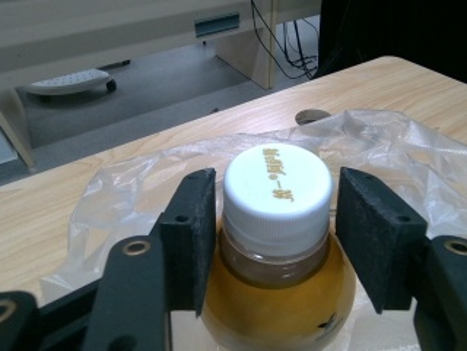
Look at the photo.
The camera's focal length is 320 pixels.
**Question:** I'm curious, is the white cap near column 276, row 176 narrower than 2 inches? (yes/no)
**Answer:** Yes.

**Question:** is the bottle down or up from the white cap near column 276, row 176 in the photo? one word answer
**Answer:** Down.

